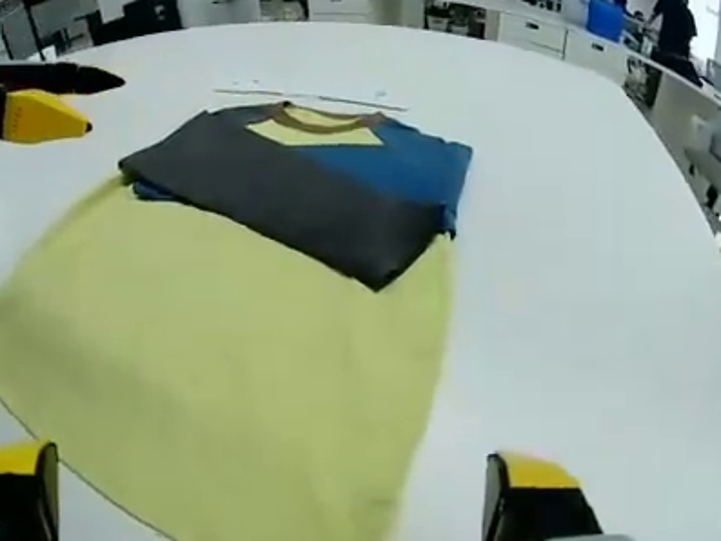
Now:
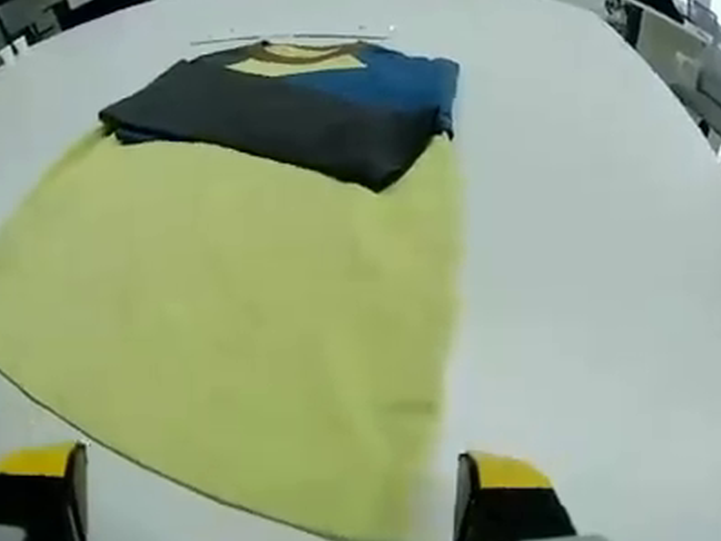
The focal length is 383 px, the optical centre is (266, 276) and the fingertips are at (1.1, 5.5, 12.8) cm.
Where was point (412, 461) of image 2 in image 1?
out of view
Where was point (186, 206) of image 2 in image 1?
[193, 279]
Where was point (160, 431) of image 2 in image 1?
[150, 488]
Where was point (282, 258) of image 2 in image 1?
[278, 348]
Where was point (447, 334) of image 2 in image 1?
[421, 434]
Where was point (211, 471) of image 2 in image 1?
[192, 527]
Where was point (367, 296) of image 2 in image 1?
[351, 395]
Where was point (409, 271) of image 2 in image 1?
[394, 375]
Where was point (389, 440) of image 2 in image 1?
[355, 524]
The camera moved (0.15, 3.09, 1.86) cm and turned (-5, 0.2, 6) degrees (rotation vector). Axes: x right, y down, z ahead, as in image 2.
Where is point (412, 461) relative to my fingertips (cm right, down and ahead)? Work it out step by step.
Match in image 1: out of view, so can't triangulate
Depth by eye ≈ 12.6 cm
Right of the camera ≈ 5.5 cm
Down from the camera ≈ 7.0 cm
Offset = (right, down, depth) - fingertips = (5.5, 7.0, 12.6) - (1.1, 5.5, 12.8) = (4.4, 1.5, -0.2) cm
If I closed now, would that point be between the fingertips? maybe
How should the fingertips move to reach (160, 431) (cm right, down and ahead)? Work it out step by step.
Match in image 1: (150, 488)
Lens distortion: too large to triangulate
Depth by eye ≈ 15.3 cm
Right of the camera ≈ -4.6 cm
Down from the camera ≈ 6.8 cm
Offset = (right, down, depth) - fingertips = (-4.6, 6.8, 15.3) - (1.1, 5.5, 12.8) = (-5.7, 1.3, 2.5) cm
If I closed now, would that point be between the fingertips? no
